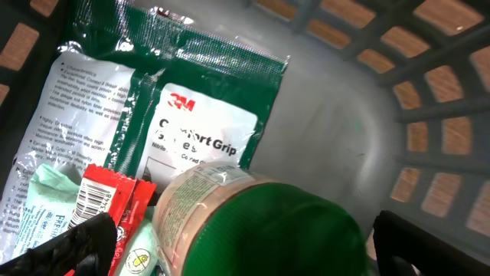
gripper to the ribbed green cap located at (278, 232): go left or go right?
right

